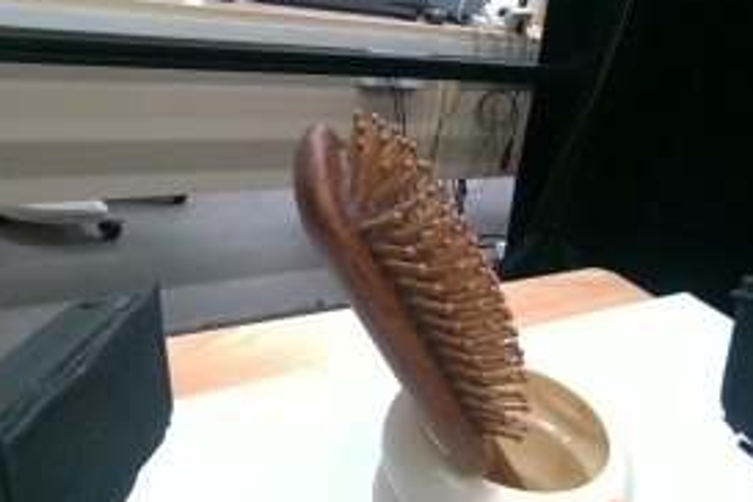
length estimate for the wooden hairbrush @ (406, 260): 11.8 cm
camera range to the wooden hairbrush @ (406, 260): 16.6 cm
